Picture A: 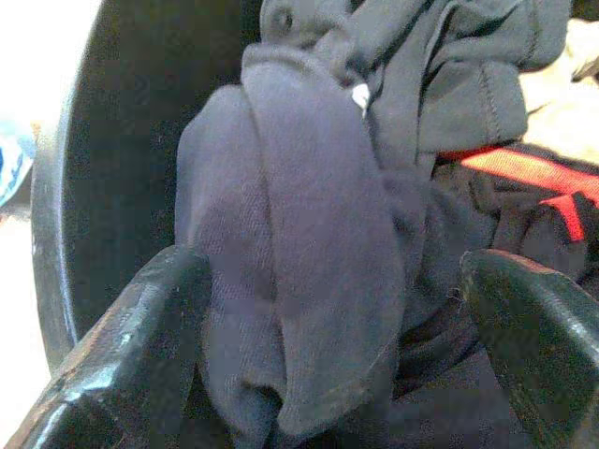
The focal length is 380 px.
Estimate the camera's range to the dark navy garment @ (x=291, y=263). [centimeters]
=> about 10.1 centimetres
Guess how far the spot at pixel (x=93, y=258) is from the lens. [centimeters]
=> about 11.7 centimetres
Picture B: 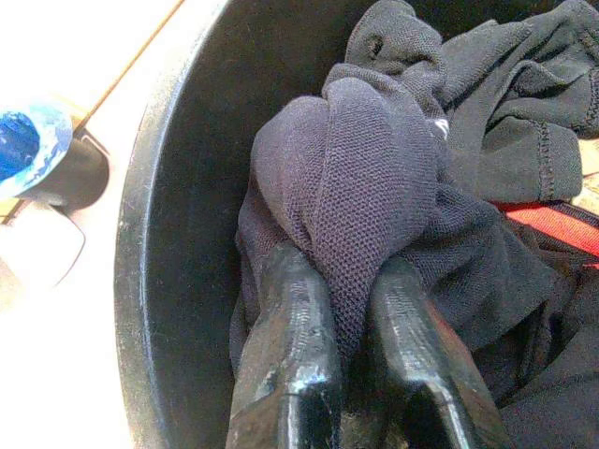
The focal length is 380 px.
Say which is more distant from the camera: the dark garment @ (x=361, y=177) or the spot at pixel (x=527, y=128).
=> the spot at pixel (x=527, y=128)
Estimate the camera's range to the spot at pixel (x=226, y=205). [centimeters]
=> about 15.2 centimetres
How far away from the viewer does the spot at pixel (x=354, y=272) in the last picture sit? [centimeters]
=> about 7.3 centimetres
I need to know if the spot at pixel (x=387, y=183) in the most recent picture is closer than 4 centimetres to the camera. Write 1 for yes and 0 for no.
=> 0
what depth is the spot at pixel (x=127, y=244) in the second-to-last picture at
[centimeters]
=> about 12.9 centimetres
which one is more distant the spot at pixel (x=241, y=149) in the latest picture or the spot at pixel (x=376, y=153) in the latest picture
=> the spot at pixel (x=241, y=149) in the latest picture
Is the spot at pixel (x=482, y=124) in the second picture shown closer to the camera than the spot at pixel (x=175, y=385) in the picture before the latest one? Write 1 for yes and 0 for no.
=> 0
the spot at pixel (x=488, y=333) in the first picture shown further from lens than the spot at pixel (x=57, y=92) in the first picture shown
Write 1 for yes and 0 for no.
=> 0
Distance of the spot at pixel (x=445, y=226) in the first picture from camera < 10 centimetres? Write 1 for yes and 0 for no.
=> 0
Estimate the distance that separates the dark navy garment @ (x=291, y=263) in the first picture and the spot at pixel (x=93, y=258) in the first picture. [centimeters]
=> about 6.3 centimetres
